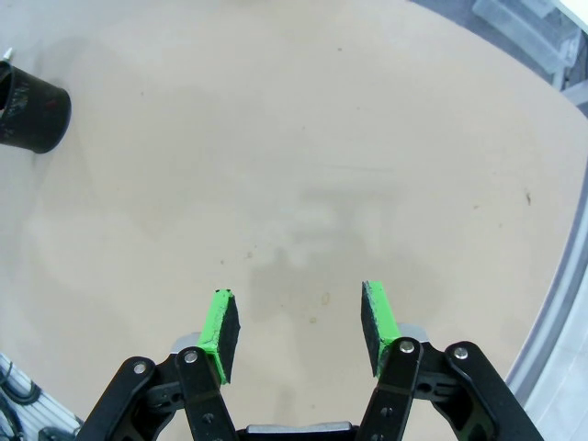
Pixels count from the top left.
Query: Depth to pixel (189,112), please. In centimeters, please.
Result: Depth: 27.5 cm.
Query: Camera-to-pixel (548,175) range? In centimeters, please.
Result: Approximately 25.0 cm.
Query: How far are pixel (491,178) and pixel (548,175) from each other? In centimeters, please.
Result: approx 7.0 cm
Query: depth of pixel (21,167)
In centimeters, please.
Result: 28.9 cm.
Query: Determine whether pixel (199,102) is positioned at a distance of less than 52 cm from the camera.
Result: yes
Query: What's the camera depth reading for pixel (473,119)? In centimeters, please.
Result: Roughly 26.2 cm from the viewpoint.
